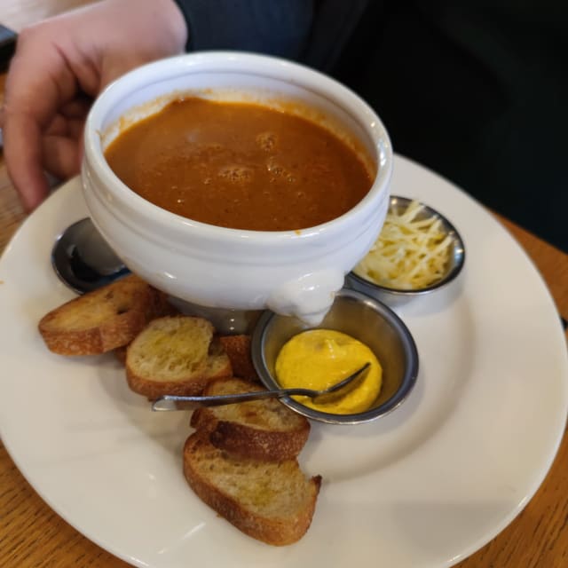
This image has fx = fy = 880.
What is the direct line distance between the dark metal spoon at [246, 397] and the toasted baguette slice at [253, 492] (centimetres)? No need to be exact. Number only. 4
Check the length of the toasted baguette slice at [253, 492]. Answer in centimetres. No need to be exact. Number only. 6
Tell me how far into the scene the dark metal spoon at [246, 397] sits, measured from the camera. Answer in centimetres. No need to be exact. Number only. 38
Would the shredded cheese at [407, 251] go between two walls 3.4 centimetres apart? No.
